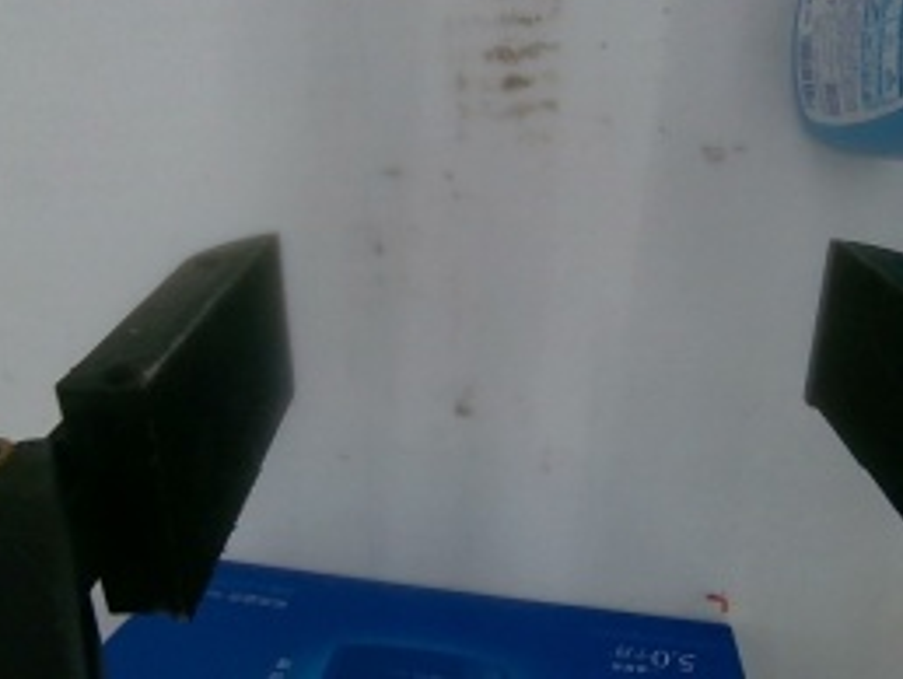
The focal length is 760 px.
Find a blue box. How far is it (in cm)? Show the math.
Position in the image: (288, 624)
Opposite edges: (131, 621), (694, 621)
Size in pixels = 694 - 131 = 563 px
Actual size ≈ 23.2 cm
Depth = focal length × actual size / size in pixels = 760 × 23.2 / 563 = 31.3 cm
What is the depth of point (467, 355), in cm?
31.4
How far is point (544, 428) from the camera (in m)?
0.315
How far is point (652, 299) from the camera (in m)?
0.300
